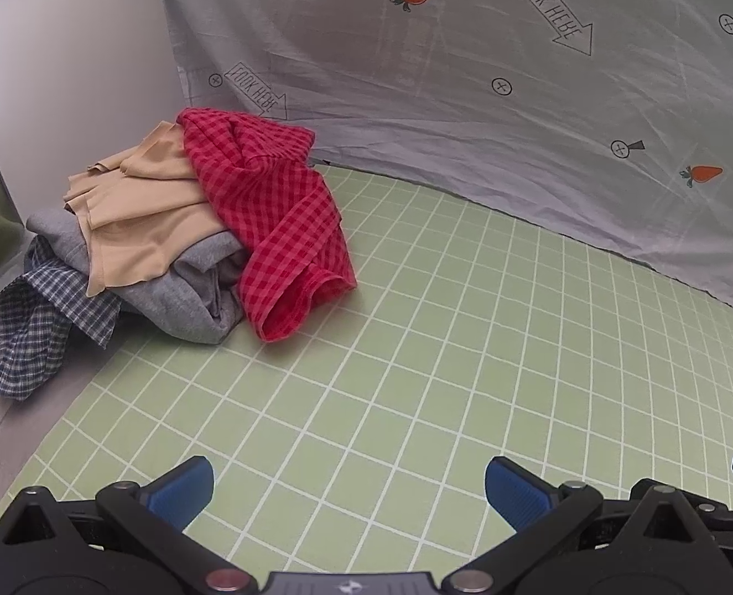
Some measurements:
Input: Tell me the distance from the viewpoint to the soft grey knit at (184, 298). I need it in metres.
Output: The depth is 0.356 m.
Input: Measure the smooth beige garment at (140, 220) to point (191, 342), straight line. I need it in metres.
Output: Somewhere around 0.133 m.
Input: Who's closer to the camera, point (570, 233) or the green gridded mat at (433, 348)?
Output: Looks like the green gridded mat at (433, 348).
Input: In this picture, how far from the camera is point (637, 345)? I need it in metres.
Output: It's roughly 0.449 m from the lens.
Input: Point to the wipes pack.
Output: I'd need a view that shows the wipes pack, and this one doesn't.
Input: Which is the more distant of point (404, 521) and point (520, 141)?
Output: Point (520, 141) is more distant.
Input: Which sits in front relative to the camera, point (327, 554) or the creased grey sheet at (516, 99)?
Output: That's point (327, 554).
